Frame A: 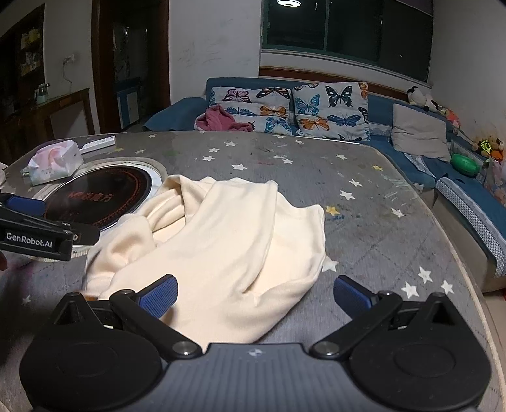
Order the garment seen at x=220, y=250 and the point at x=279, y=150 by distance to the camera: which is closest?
The garment seen at x=220, y=250.
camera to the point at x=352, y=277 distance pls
23.1 cm.
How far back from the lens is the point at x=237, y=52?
171.9 cm.
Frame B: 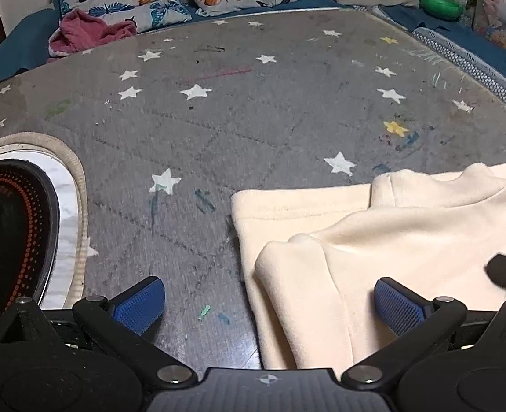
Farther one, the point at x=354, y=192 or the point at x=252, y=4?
The point at x=252, y=4.
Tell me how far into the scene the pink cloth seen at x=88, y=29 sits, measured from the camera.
108.6 cm.
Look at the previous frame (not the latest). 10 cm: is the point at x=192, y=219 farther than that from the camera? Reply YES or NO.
YES.
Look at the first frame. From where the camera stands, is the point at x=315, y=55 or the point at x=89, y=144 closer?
The point at x=89, y=144.
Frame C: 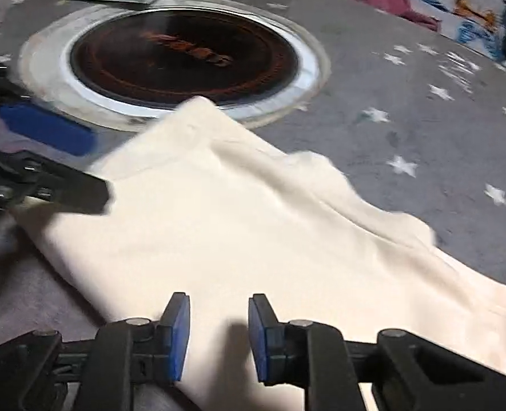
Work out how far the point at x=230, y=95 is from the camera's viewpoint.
36.1 cm.
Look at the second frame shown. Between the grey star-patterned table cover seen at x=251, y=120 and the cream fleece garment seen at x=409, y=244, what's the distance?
16.4 cm.
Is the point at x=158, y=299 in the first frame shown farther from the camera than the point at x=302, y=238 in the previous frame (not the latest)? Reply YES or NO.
NO.
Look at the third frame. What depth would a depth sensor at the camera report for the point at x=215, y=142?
27.2 cm.
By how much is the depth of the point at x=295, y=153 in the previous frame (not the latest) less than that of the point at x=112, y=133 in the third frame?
6.0 cm.
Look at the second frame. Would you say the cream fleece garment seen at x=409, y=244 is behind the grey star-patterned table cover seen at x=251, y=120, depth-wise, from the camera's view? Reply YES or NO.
NO.
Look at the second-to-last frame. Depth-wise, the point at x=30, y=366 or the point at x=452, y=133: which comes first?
The point at x=30, y=366.
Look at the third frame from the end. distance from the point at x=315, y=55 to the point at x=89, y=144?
229.0 cm.
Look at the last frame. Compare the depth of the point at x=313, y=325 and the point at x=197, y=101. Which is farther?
The point at x=197, y=101.
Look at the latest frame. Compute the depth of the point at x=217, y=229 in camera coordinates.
22.6 cm.
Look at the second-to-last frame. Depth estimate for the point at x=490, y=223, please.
17.3 cm.
